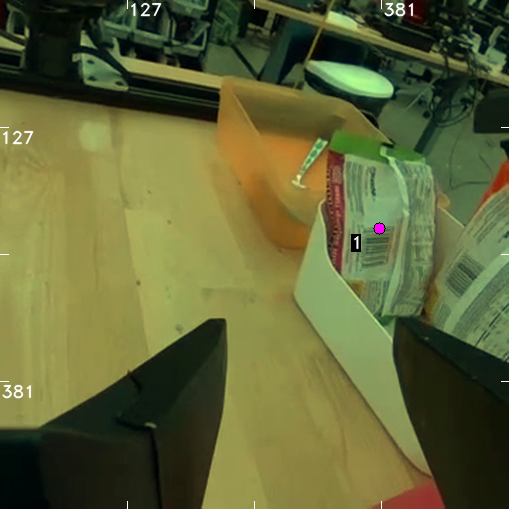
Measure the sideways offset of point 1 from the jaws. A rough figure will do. 3 inches right
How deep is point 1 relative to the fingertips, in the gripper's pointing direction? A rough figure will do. 9 inches
